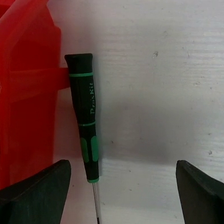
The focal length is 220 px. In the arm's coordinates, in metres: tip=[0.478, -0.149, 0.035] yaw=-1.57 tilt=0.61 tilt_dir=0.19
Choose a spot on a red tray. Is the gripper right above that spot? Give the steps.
Red tray: at (15, 103)
Going straight down, the gripper lands at: (127, 154)
Offset right in the picture ~ -0.048 m
Offset up in the picture ~ 0.045 m
Picture right, in the arm's axes = (cos(yaw), sin(yaw)) = (cos(-1.57), sin(-1.57)) = (0.001, -1.000)
Picture up, in the arm's axes = (-sin(yaw), cos(yaw)) = (1.000, 0.001)
Move = offset right * picture right + offset up * picture up = -0.048 * (0.001, -1.000) + 0.045 * (1.000, 0.001) = (0.045, 0.048) m
New position = tip + move = (0.478, -0.149) + (0.045, 0.048) = (0.523, -0.101) m
Length of the move = sqrt(0.045**2 + 0.048**2) = 0.066 m
Lined up (within 0.02 m)? 0.066 >= 0.02, so no
